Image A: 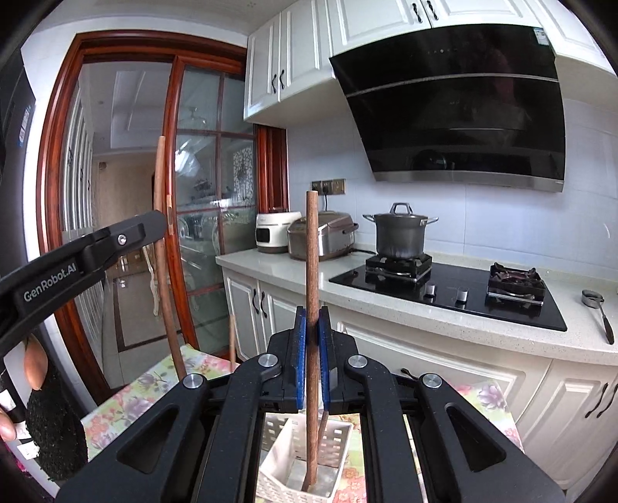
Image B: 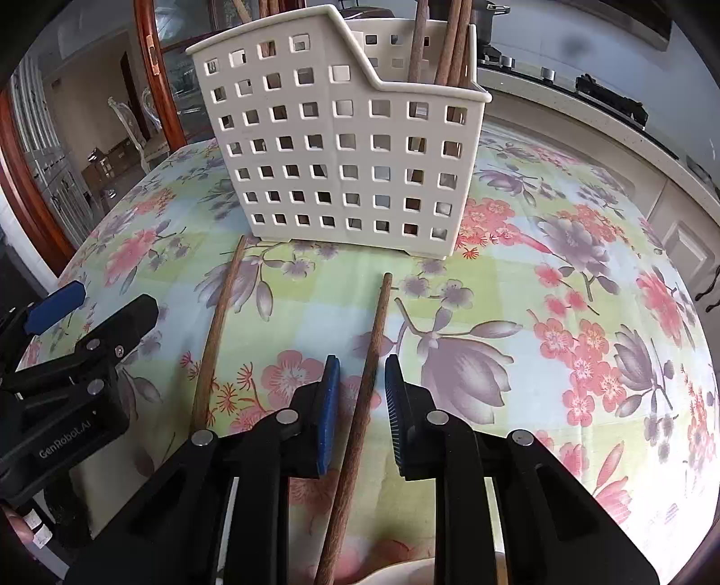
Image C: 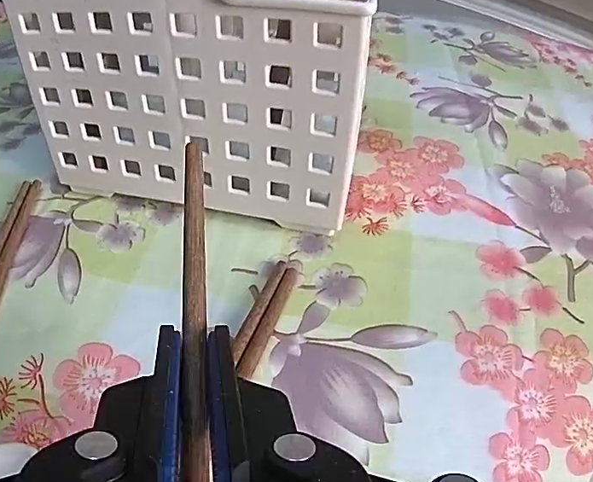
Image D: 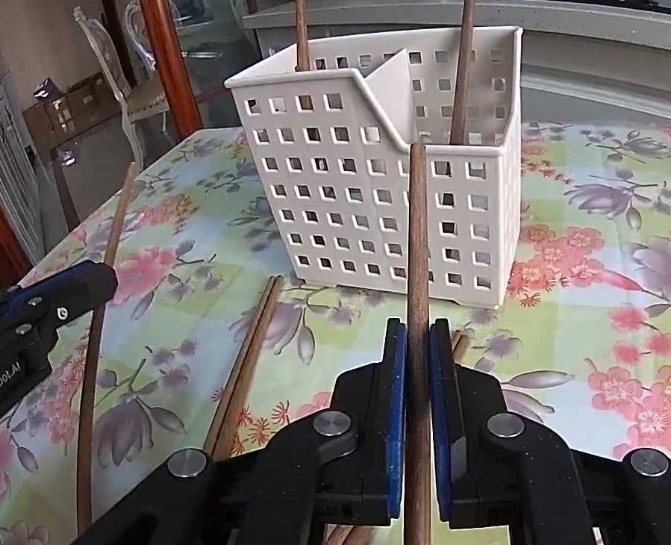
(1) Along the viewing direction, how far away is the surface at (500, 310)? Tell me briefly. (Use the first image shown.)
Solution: 49 cm.
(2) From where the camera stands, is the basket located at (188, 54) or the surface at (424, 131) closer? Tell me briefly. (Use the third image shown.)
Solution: The basket located at (188, 54), by the look of it.
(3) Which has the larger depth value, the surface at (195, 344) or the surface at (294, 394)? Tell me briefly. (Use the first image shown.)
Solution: The surface at (195, 344), it's more distant.
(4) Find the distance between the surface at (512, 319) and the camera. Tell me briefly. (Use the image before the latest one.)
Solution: Roughly 21 cm from the viewpoint.
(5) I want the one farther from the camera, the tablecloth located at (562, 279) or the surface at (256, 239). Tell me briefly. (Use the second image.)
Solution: Probably the surface at (256, 239).
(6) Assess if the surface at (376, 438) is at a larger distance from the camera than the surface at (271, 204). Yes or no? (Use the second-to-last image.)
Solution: No.
